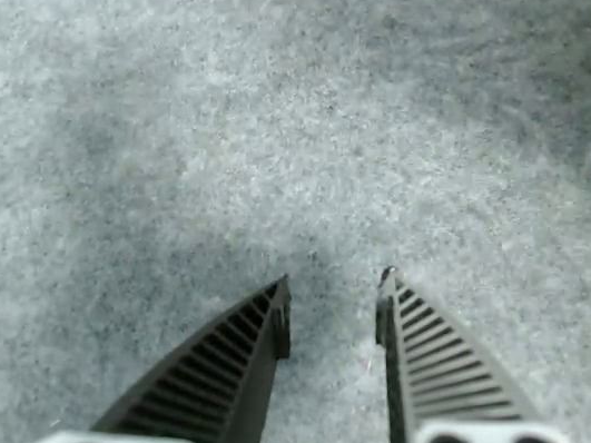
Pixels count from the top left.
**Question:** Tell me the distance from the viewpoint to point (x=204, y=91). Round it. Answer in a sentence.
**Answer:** It's about 7in away.

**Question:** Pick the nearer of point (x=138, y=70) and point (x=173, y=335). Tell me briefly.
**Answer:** Point (x=173, y=335).

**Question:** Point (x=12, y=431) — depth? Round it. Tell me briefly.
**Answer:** About 7in.

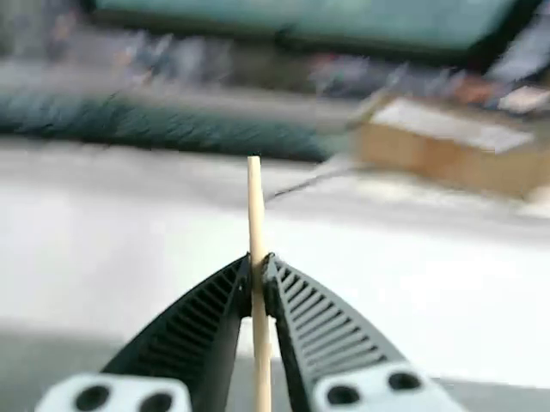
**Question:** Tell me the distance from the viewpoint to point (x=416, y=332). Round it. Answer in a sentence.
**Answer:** It's about 19in away.

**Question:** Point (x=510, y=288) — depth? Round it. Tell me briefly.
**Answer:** About 18in.

